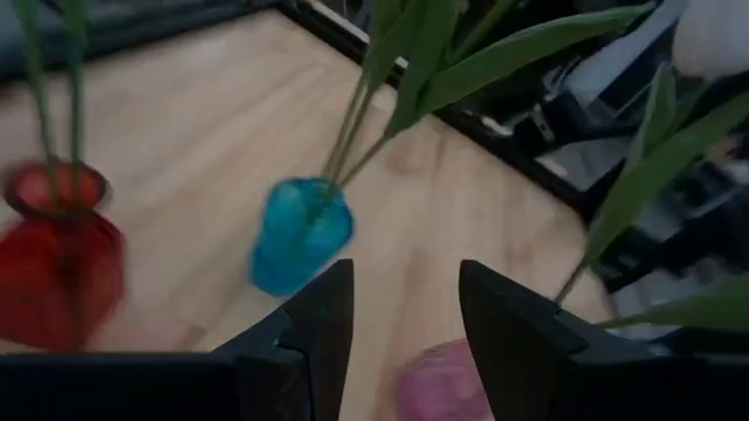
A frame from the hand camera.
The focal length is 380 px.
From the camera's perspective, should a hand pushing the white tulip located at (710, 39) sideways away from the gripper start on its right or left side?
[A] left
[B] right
A
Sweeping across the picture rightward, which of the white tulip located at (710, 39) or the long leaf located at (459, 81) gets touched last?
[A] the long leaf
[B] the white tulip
B
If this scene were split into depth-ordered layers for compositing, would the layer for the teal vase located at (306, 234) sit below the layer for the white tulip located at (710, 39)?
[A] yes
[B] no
A
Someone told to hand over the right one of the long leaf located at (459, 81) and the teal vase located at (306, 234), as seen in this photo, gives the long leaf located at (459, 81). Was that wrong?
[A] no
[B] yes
A
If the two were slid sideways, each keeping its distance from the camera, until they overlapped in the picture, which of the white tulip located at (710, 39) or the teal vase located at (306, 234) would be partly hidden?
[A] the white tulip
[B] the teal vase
B
